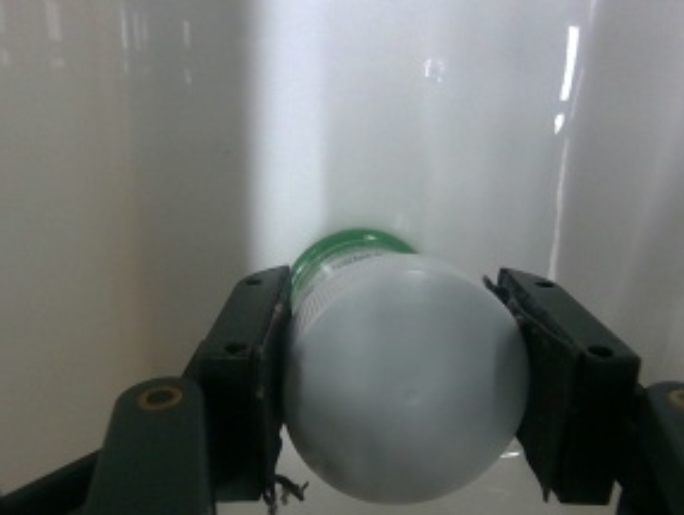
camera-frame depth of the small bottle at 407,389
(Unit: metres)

0.08 metres

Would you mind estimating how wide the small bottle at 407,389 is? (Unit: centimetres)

4 centimetres

